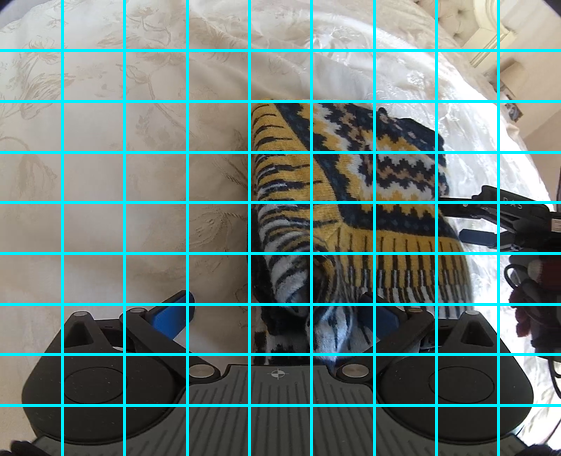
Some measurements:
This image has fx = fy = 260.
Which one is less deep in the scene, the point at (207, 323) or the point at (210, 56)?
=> the point at (207, 323)
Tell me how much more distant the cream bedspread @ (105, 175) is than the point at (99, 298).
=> around 2.0 cm
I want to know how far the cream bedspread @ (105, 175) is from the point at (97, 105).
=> around 7.5 cm
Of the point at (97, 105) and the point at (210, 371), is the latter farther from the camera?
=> no
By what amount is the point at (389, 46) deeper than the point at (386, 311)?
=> around 38.0 cm
